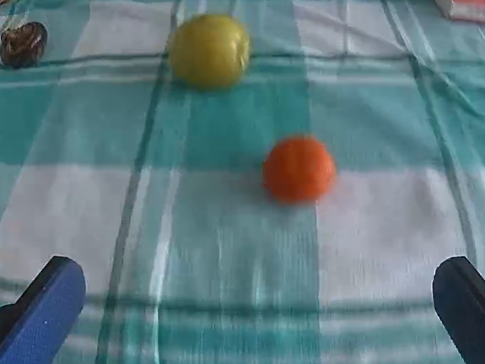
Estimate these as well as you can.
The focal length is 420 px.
(1) If the yellow-green fruit at 211,51 started tipping sideways toward the small orange at 298,169, which side of the yellow-green fruit at 211,51, right or left as the camera sees it, would need a brace?
Solution: Right.
(2) After a 180-degree roll of the camera about its lens axis, is the yellow-green fruit at 211,51 pictured to the right or left of the small orange at 298,169?
Solution: Right.
(3) With y measured downward from the top of the image, whose center has the lower y number, the small orange at 298,169 or the yellow-green fruit at 211,51?
Solution: The yellow-green fruit.
